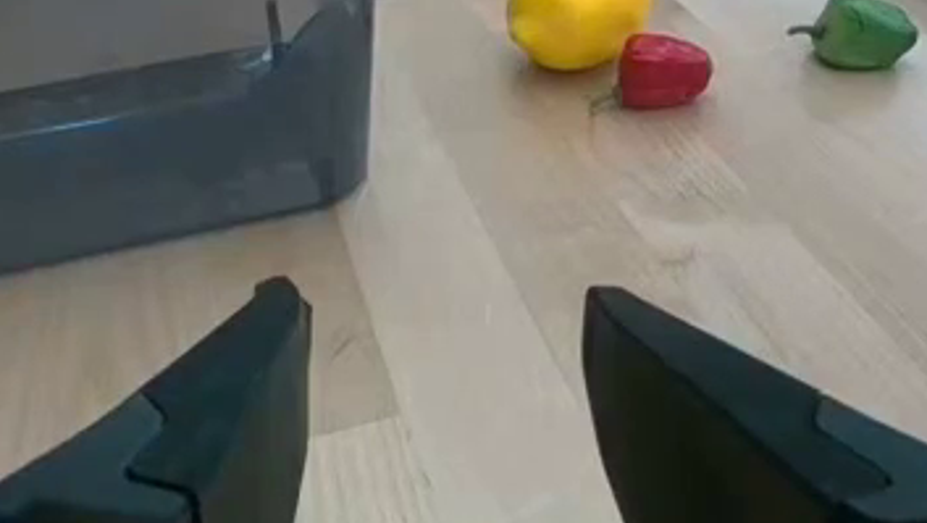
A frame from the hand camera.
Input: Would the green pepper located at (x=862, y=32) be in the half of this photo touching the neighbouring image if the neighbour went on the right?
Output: Yes.
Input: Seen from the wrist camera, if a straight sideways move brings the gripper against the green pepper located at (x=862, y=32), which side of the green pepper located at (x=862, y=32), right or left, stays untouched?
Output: Right.
